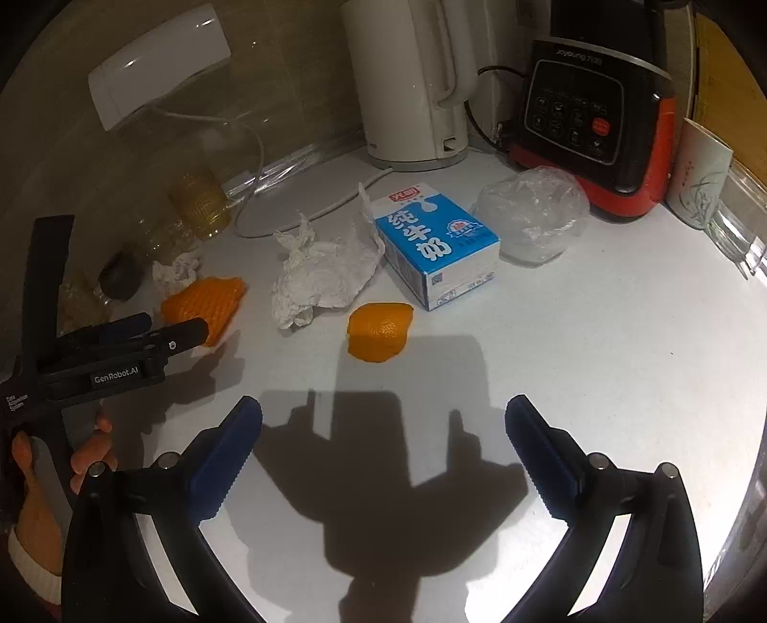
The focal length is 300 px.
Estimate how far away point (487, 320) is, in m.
0.200
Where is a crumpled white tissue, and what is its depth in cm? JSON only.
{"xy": [319, 271], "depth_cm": 21.7}
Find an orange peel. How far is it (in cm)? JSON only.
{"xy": [380, 331], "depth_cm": 19.3}
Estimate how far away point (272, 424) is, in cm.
18.0
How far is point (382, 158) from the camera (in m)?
0.357
